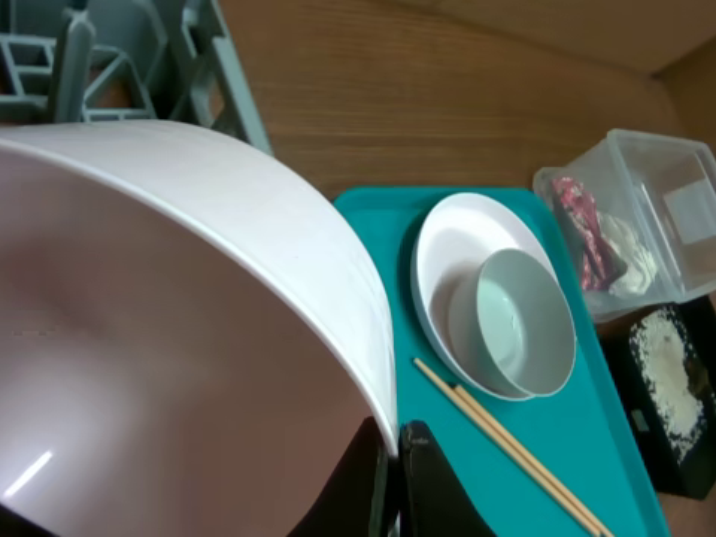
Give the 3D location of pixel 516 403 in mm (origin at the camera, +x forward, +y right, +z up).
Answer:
(411, 138, -117)

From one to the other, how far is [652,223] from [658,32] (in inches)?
13.35

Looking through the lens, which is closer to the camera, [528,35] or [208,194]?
[208,194]

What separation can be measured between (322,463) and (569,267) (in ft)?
1.433

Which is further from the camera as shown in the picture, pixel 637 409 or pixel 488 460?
pixel 637 409

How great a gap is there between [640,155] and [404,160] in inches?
14.08

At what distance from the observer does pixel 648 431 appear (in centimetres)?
46.8

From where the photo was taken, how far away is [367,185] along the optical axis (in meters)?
0.401

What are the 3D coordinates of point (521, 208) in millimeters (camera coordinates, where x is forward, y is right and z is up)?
(506, 175, 65)

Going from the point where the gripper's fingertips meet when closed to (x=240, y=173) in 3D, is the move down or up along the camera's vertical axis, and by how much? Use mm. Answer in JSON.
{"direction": "up", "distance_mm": 52}

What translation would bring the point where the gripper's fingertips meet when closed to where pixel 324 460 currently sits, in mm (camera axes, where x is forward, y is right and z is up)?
(42, -16, -20)

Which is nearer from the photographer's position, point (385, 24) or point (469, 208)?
point (469, 208)

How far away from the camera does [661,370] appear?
1.848ft

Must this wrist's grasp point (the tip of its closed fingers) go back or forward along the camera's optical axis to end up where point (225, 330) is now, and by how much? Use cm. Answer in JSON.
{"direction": "forward", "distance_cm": 5.7}

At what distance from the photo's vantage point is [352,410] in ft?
0.434

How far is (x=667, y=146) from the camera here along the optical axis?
1.906 ft

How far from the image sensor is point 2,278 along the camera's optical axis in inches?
5.09

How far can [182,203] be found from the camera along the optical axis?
74 millimetres

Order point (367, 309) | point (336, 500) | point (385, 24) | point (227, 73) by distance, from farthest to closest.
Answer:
1. point (385, 24)
2. point (227, 73)
3. point (367, 309)
4. point (336, 500)

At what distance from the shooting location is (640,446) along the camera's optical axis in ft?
1.558

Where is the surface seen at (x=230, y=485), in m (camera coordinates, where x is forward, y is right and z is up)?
(0.145, -0.037, -0.064)

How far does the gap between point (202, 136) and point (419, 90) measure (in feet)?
1.392

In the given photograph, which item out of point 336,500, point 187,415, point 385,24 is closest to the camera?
point 336,500

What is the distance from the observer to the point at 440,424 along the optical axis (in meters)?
0.360

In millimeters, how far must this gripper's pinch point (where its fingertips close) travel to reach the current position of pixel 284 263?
42

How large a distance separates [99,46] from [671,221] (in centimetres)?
73.0

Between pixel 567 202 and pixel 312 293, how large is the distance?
49.8cm
